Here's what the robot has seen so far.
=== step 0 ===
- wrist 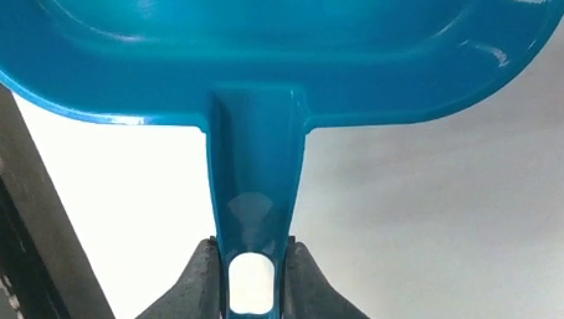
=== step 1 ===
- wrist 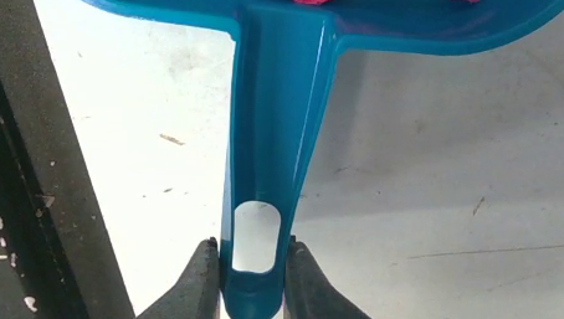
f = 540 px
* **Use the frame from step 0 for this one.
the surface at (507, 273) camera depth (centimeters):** 22.1
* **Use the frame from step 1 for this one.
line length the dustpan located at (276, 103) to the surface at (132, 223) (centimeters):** 6.8
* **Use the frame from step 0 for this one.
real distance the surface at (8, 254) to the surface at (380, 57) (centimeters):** 14.4
